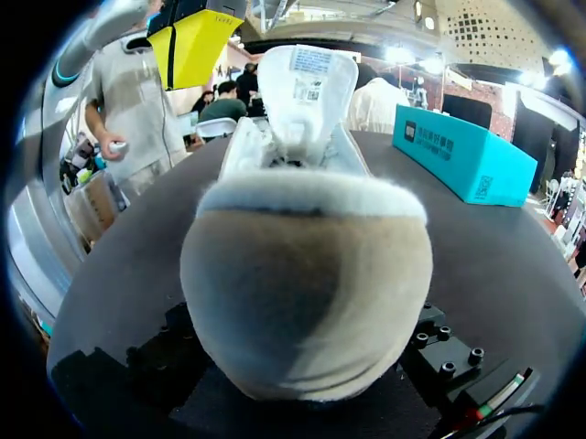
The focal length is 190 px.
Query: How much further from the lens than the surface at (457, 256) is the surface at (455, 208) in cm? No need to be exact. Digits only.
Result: 8
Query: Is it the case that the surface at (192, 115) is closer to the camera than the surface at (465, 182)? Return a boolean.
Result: False
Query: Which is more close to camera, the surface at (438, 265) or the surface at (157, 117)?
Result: surface at (438, 265)
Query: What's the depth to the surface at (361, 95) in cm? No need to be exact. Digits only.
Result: 87
